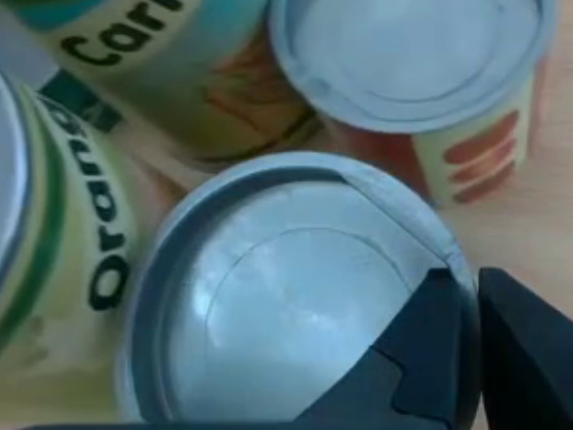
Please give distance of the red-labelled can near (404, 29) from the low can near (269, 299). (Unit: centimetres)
6.6
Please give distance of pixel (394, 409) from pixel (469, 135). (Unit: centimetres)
8.1
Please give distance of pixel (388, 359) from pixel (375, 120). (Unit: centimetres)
6.4
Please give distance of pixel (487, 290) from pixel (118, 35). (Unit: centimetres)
8.4
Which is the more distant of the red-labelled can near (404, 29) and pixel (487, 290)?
red-labelled can near (404, 29)
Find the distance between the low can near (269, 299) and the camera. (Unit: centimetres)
11.8
